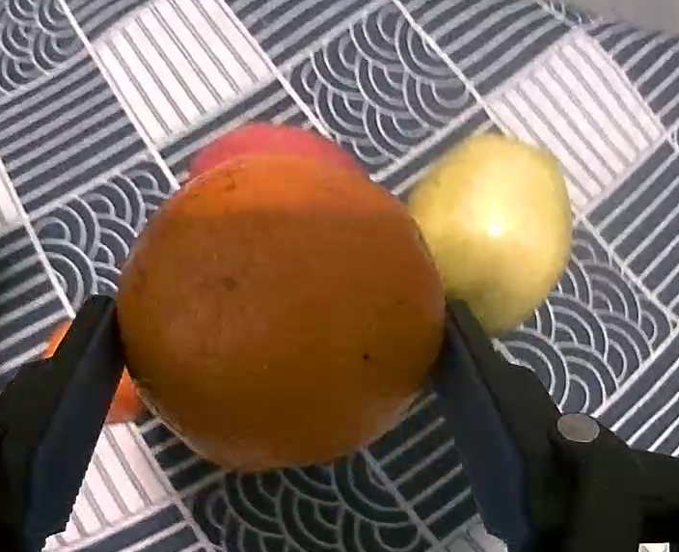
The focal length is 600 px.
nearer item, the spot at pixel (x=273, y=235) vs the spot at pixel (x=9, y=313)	the spot at pixel (x=273, y=235)
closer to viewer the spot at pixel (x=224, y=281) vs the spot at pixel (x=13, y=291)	the spot at pixel (x=224, y=281)
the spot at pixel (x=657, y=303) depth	25.2 centimetres
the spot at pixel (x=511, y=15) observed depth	28.4 centimetres
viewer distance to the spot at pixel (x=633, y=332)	24.7 centimetres
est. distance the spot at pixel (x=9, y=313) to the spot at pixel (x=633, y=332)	28.1 centimetres
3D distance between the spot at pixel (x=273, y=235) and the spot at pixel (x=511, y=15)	25.0 centimetres
